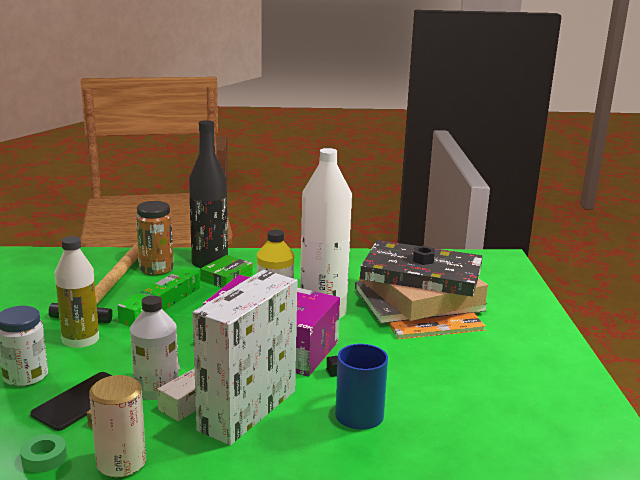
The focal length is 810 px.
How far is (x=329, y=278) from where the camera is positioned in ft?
4.78

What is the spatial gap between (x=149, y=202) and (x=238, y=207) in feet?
7.48

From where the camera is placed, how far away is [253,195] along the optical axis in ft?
13.36

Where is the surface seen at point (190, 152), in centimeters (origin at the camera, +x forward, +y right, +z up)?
(471.5, -75.2, 50.8)

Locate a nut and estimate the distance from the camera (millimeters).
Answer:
[423,255], 1495 millimeters

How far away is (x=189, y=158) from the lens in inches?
181.41

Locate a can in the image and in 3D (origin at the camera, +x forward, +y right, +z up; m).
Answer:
(118,425), at (1.039, -0.258, -0.238)

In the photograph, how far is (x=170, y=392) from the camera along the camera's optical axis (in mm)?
1193

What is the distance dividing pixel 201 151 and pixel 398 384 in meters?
0.62

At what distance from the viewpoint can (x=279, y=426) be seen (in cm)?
118.9

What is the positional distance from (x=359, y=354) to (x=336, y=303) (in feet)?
0.56

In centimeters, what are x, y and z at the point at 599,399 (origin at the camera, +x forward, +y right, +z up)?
(127.8, 44.0, -25.1)

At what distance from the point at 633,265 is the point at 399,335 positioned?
7.564ft

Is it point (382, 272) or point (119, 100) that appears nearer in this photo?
point (382, 272)

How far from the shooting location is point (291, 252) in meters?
1.51

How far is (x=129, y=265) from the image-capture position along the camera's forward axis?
1.65 meters

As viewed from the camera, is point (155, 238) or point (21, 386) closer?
point (21, 386)

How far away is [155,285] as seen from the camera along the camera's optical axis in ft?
4.99

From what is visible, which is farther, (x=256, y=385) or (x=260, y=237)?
(x=260, y=237)
